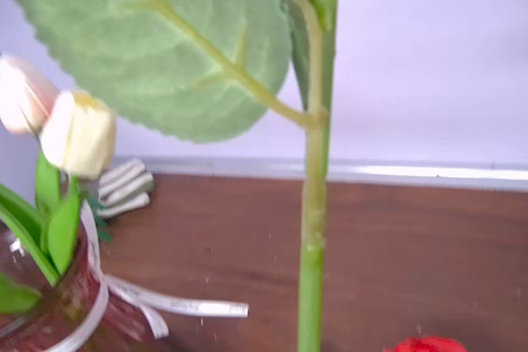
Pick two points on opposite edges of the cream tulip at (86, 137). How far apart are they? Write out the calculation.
True size: about 3.8 cm
Edge pixels: (48, 120), (114, 150)
Size in pixels = sqrt((114 - 48)^2 + (150 - 120)^2) = 72 px
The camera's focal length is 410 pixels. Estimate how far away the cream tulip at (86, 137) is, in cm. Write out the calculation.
Depth = focal length * true size / size in pixels = 410 * 3.8 / 72 = 21.6 cm
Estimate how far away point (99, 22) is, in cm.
6.6
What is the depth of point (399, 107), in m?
0.48
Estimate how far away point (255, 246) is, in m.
0.56
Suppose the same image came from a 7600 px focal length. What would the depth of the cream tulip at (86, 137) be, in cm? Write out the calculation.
Depth = focal length * true size / size in pixels = 7600 * 3.8 / 72 = 401.1 cm
